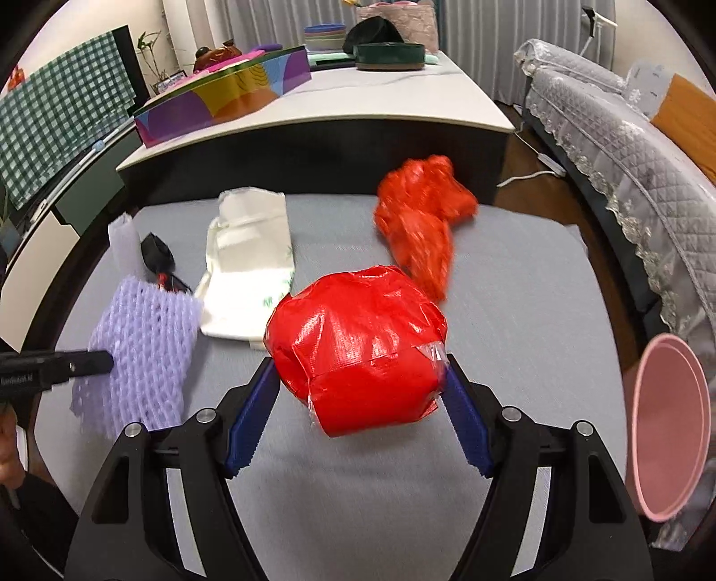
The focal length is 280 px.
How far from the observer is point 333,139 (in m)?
0.244

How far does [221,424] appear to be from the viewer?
0.068m

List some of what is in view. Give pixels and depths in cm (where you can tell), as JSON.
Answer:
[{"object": "pink bin", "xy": [667, 429]}, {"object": "grey mat", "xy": [515, 313], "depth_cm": 19.7}, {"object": "crumpled red bag", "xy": [421, 224], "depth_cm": 18.4}, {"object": "grey quilted sofa", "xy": [627, 134]}, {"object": "red plastic ball", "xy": [358, 344], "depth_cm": 9.8}]

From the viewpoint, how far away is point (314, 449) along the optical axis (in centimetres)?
15.6

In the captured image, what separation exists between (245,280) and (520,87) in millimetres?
2189

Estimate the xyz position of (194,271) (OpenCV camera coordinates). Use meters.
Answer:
(-0.175, -0.024, 0.257)

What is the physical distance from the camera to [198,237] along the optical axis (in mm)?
289

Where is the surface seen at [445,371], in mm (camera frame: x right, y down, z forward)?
(33, 29, 98)

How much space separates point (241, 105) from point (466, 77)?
1.268ft

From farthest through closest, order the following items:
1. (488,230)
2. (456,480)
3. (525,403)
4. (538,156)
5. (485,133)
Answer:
(538,156) > (488,230) > (485,133) > (525,403) > (456,480)

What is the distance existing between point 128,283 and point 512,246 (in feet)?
1.199

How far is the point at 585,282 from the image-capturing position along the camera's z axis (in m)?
0.205

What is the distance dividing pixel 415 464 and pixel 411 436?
0.019 metres

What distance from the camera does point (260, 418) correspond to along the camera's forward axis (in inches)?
3.33

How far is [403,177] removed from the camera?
21.3 cm

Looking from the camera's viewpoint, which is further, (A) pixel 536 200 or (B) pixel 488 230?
(A) pixel 536 200

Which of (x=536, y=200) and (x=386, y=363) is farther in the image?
(x=536, y=200)

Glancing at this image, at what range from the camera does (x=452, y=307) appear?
0.207 metres
